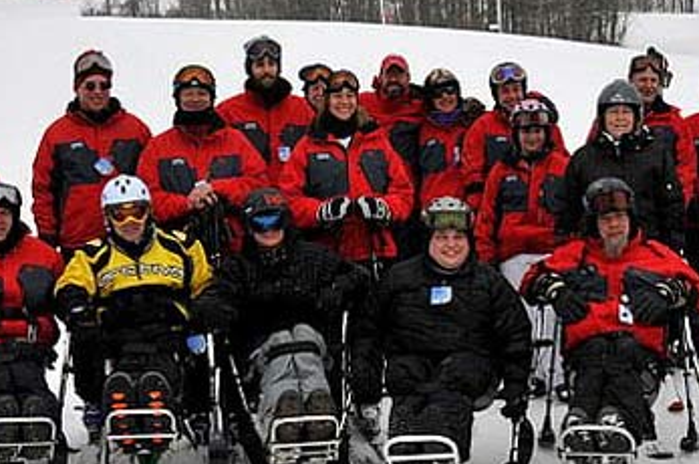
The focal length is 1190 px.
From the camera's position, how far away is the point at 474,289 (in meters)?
5.50

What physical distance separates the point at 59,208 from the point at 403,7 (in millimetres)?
32778

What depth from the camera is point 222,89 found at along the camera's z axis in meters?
17.4

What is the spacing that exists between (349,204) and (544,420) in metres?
1.53

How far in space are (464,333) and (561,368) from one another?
0.61 m

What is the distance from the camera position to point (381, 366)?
5.54 metres

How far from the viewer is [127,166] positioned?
631cm

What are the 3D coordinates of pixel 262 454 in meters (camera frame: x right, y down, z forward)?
(-0.41, 1.06, 5.62)

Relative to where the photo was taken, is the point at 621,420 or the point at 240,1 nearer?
the point at 621,420

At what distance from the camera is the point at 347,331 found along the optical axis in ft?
18.7

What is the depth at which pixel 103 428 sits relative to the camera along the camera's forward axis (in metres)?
5.38

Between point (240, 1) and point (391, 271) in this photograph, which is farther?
point (240, 1)

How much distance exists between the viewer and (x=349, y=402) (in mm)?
5913

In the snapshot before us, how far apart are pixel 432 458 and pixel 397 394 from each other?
47 cm

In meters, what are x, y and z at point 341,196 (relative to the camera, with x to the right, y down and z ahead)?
(-0.04, -0.17, 6.02)

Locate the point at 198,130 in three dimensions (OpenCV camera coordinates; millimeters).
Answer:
(-777, -518, 6205)

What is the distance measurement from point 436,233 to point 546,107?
1.19 metres

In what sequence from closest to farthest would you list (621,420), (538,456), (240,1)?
1. (621,420)
2. (538,456)
3. (240,1)

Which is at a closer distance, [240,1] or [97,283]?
[97,283]

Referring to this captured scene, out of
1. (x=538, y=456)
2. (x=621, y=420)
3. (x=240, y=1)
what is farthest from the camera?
(x=240, y=1)

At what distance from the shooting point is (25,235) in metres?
5.63

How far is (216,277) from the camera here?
5668mm

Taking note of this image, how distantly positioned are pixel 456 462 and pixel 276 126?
2.49 m
